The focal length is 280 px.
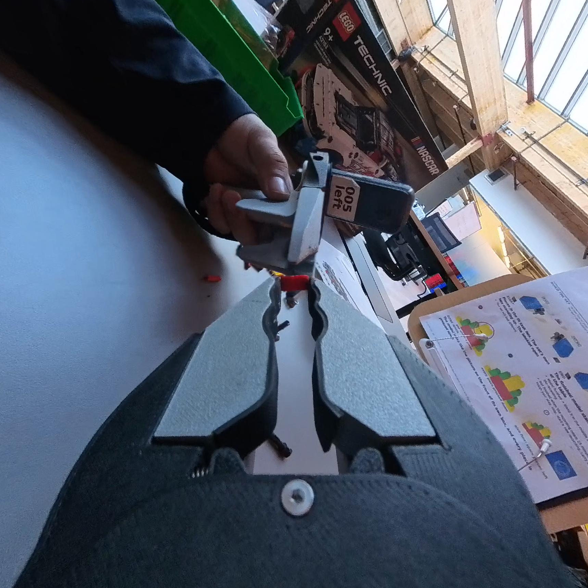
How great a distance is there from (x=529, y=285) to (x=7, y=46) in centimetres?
67.3

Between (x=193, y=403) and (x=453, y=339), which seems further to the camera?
(x=453, y=339)

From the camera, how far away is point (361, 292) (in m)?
0.540

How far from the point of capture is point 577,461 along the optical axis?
35.6 cm

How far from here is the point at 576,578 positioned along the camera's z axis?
44.46 inches

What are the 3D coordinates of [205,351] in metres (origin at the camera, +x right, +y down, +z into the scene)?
(-0.028, 0.019, 0.087)

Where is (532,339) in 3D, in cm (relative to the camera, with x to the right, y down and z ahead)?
(37.7, 7.4, 43.0)

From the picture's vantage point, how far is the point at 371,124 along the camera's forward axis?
631 mm

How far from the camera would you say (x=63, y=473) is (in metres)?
0.114

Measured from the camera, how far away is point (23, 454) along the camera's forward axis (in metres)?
0.109

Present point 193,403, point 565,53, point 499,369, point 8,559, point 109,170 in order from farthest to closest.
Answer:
1. point 565,53
2. point 499,369
3. point 109,170
4. point 8,559
5. point 193,403

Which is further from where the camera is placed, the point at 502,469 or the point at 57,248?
the point at 57,248

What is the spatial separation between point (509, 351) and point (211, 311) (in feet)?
1.512

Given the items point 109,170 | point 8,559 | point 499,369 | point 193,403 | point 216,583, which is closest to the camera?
point 216,583

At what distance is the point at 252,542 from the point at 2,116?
271mm

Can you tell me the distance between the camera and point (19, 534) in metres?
0.097

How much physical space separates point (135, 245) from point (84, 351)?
0.090 meters

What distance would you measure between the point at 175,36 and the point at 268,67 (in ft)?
1.302

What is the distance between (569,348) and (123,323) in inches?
23.00

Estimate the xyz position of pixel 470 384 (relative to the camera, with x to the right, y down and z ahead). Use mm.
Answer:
(270, 142, 415)

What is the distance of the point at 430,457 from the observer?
0.058 m

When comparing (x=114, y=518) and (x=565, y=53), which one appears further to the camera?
(x=565, y=53)

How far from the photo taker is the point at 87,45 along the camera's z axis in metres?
0.207
